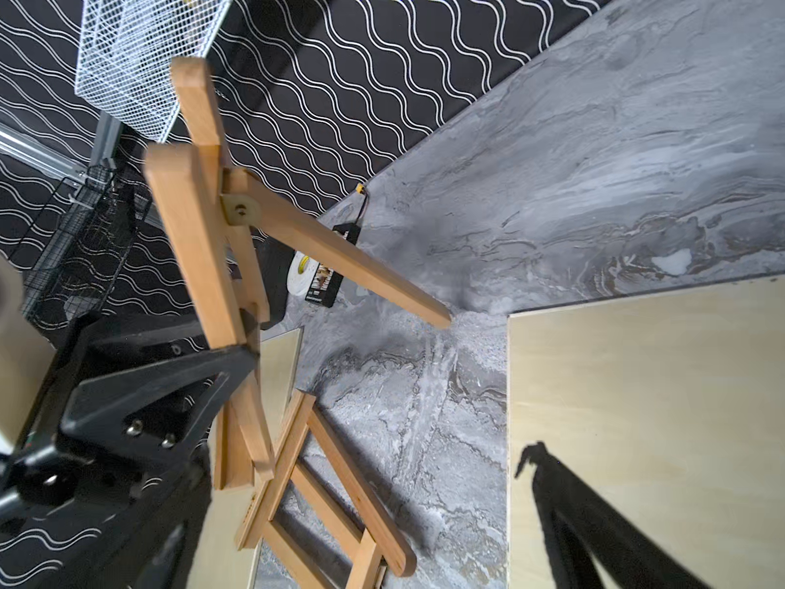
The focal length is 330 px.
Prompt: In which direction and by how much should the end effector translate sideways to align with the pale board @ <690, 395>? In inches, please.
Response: right by 7.8

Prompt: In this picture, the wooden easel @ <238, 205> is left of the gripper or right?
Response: left

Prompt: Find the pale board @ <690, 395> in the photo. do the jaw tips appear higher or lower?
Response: lower

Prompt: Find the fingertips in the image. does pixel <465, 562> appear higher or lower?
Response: lower

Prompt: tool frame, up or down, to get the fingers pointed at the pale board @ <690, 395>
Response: down

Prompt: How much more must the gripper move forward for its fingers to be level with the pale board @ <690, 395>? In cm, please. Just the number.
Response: 9.6

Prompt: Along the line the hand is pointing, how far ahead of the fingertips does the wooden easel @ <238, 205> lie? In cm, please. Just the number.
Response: 11.9

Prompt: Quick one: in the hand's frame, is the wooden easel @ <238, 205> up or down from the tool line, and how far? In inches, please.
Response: up by 1.8

